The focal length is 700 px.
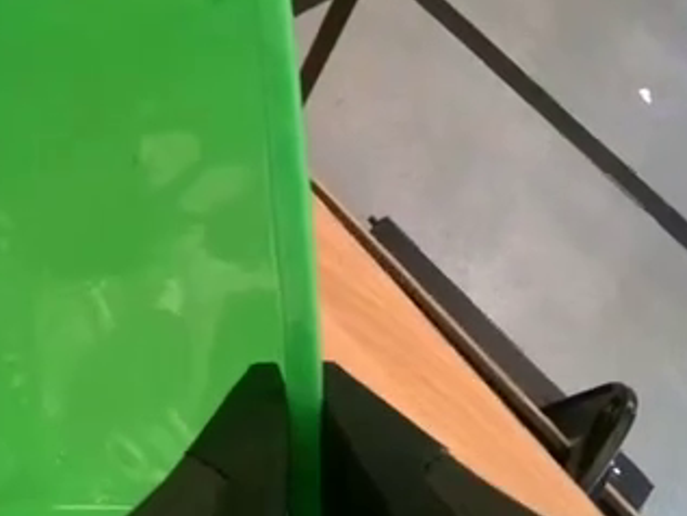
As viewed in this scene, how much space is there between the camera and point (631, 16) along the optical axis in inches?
88.01

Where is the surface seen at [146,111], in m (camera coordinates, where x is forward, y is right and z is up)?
(0.171, -0.049, 0.037)

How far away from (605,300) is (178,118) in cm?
168.2

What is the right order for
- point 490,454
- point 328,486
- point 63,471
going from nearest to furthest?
point 328,486, point 63,471, point 490,454

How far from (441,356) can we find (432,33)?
159.1cm

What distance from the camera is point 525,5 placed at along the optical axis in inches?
81.43

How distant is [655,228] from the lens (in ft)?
6.227

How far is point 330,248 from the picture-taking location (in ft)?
1.329

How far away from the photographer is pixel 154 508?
0.061m

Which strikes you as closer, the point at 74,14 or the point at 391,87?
the point at 74,14

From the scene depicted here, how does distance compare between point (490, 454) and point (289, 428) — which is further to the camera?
point (490, 454)

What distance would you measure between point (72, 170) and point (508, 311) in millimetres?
1488

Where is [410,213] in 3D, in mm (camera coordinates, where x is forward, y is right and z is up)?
(1594, 138, 96)

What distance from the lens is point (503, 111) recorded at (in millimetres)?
1856

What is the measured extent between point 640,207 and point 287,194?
1957mm

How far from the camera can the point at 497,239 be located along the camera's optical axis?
5.476ft

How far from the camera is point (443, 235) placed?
5.267ft

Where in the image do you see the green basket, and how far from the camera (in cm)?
[81,222], 17.0 cm
